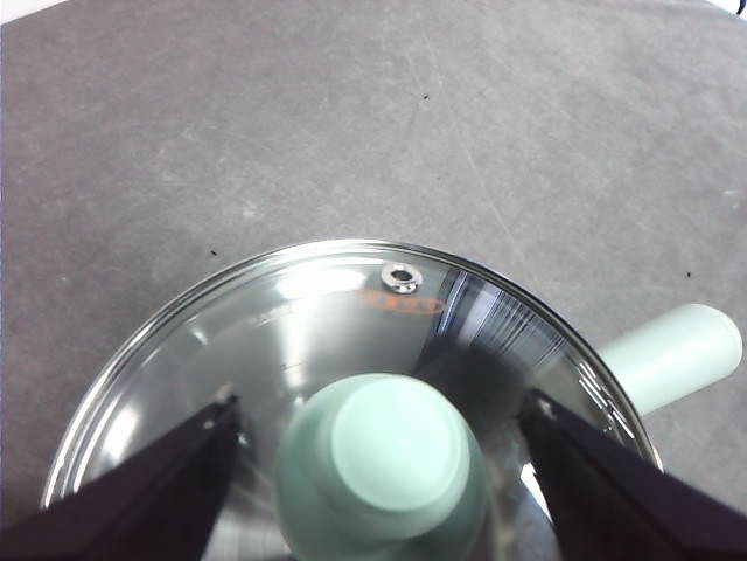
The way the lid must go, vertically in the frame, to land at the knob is down.
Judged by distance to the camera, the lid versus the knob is farther.
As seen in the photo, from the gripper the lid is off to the left.
